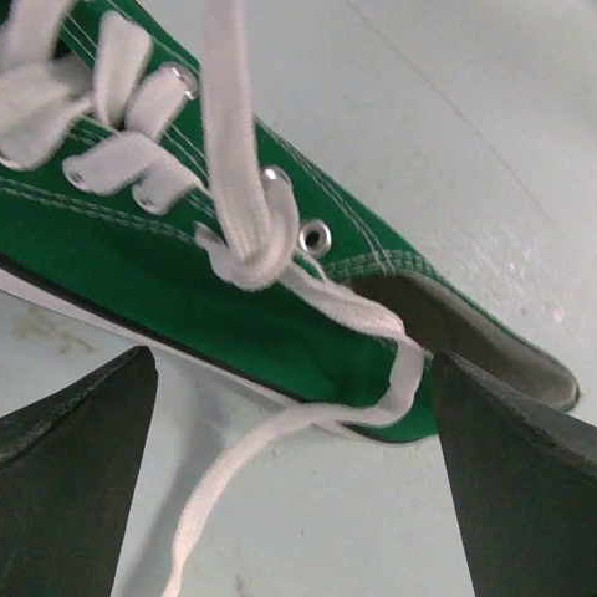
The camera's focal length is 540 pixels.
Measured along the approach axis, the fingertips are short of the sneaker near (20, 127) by 2.3 centimetres.
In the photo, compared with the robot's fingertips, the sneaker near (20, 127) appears higher.
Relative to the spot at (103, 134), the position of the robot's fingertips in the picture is lower.
